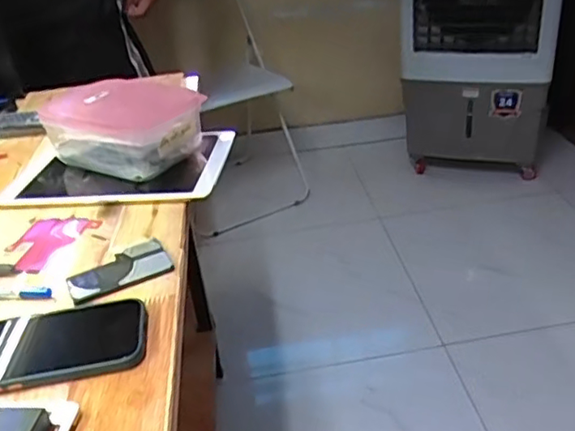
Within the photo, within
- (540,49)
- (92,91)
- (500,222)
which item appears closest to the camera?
(92,91)

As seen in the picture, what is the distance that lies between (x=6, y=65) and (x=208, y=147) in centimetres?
41.3

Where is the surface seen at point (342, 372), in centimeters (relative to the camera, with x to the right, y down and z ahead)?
(11.8, 33.7, 127.2)

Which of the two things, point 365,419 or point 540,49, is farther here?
point 540,49

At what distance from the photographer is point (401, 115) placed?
1803mm

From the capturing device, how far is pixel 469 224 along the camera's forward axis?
161.2 cm

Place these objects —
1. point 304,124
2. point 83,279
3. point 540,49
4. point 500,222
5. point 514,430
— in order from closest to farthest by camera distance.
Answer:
point 83,279
point 514,430
point 540,49
point 500,222
point 304,124

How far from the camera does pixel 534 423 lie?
46.22 inches

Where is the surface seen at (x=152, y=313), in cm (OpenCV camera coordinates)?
(-10.9, 7.9, 48.1)

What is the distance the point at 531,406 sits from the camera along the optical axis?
118.6 centimetres

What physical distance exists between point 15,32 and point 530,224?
1319 mm

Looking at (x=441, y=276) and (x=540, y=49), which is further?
(x=441, y=276)

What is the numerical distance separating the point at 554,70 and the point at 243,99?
2.678ft

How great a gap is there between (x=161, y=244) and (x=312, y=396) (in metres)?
0.76

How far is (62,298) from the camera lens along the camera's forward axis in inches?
19.78

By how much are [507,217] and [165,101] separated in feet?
3.88

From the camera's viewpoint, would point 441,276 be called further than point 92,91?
Yes

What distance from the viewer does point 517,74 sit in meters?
1.36

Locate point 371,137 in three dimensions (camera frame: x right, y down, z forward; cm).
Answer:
(26.6, -24.6, 186.4)

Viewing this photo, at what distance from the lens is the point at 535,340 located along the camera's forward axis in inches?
49.73

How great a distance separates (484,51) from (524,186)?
46.5cm

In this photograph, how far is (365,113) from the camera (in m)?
1.80

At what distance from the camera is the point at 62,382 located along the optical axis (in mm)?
427
